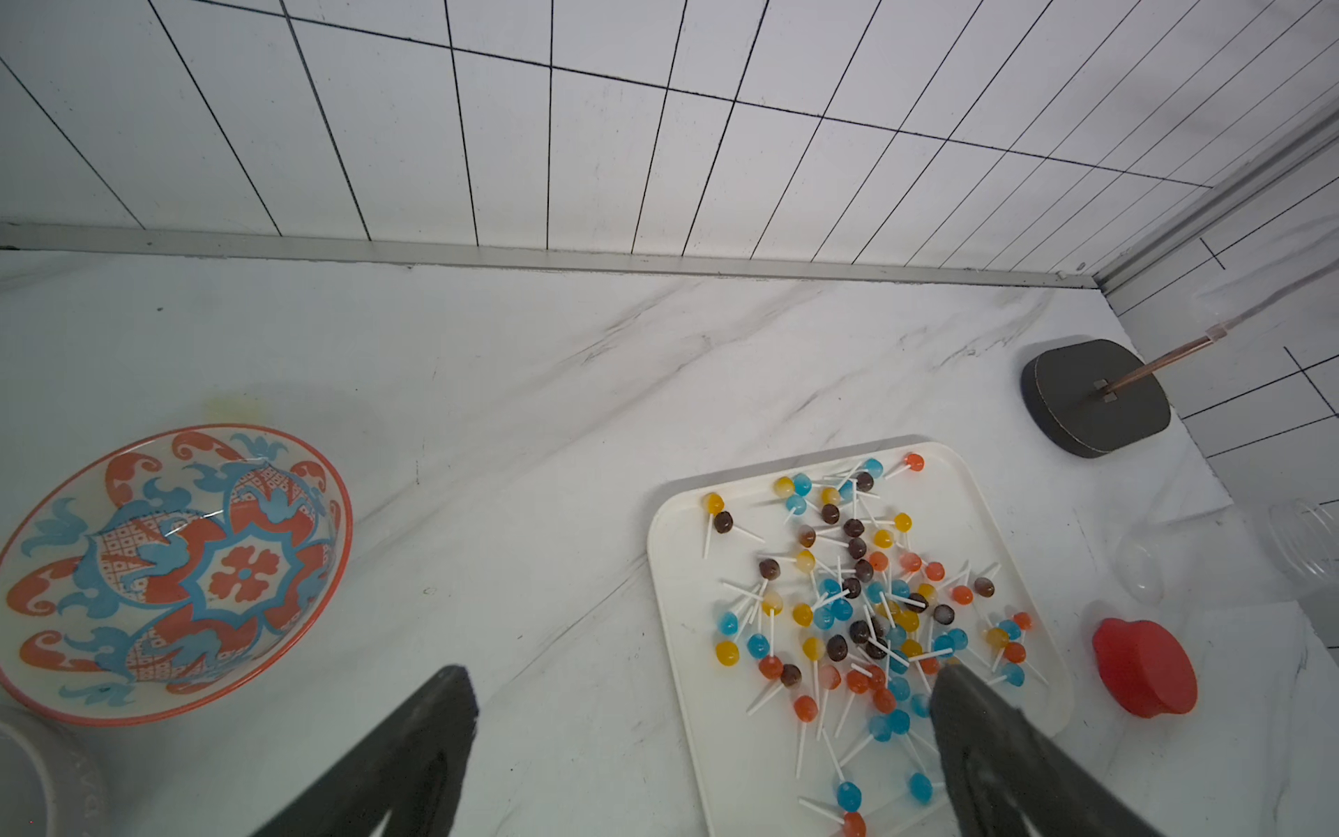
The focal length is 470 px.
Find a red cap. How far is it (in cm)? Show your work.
Location: (1146, 669)
Edges: (1098, 671), (1190, 661)
Span in pixels = √((1190 - 1098)² + (671 - 661)²) = 93 px
Actual span ≈ 7.4 cm
Distance = focal length × actual span / span in pixels = 470 × 7.4 / 93 = 37.4 cm
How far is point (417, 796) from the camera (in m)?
0.079
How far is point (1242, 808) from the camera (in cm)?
38.3
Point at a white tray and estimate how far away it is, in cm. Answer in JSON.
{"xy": [741, 748], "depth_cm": 28.5}
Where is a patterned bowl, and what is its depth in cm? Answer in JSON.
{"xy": [174, 565], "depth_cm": 23.0}
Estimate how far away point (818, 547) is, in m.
0.354
